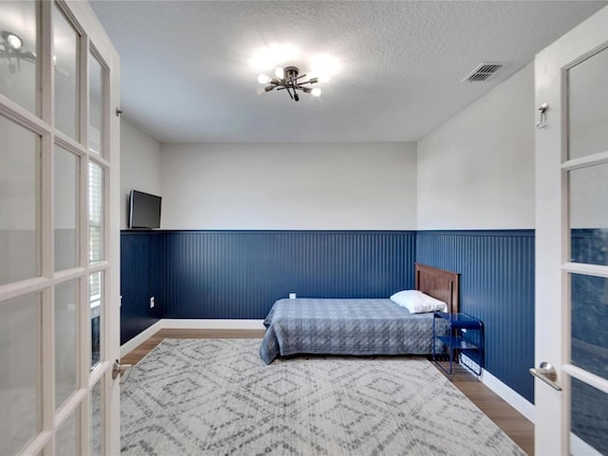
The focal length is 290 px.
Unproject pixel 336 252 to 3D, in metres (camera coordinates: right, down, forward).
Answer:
(0.47, 0.35, 4.26)

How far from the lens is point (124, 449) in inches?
70.4

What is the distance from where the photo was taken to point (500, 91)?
256 cm

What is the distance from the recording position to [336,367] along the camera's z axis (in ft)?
9.80

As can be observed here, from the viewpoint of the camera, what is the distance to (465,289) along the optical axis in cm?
306

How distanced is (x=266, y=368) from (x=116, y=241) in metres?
2.34

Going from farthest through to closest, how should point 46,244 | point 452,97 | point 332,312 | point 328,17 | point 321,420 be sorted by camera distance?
point 332,312 > point 452,97 > point 321,420 > point 328,17 > point 46,244

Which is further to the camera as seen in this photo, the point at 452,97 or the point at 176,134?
the point at 176,134

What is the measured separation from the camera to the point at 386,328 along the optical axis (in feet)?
10.4

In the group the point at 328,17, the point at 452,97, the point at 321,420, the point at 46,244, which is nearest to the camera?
the point at 46,244

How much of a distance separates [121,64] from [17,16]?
1888 mm

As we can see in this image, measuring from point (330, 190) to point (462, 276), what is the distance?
2060mm

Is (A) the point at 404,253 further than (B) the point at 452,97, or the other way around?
(A) the point at 404,253

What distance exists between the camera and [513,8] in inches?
66.1

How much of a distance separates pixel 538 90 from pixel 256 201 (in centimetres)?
352

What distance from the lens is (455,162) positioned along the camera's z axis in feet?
10.7

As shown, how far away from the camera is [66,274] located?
724 millimetres

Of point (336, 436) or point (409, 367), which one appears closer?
point (336, 436)

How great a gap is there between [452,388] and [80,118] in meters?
3.21

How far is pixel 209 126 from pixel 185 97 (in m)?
0.79

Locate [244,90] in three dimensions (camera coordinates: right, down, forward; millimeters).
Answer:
(-547, -1252, 2587)

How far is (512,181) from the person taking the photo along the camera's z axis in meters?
2.45

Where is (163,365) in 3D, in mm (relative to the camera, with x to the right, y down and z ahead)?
(-1471, 1430, 2927)
